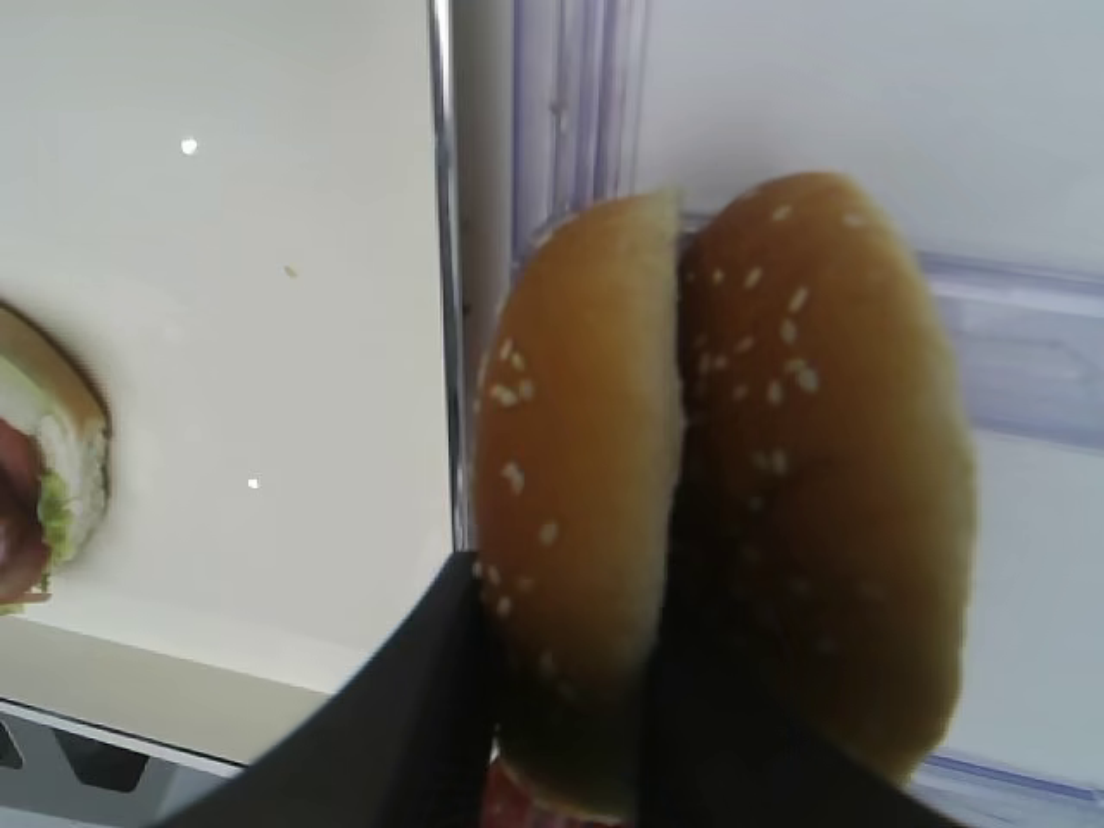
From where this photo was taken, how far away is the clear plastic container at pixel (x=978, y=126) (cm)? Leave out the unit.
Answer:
14.0
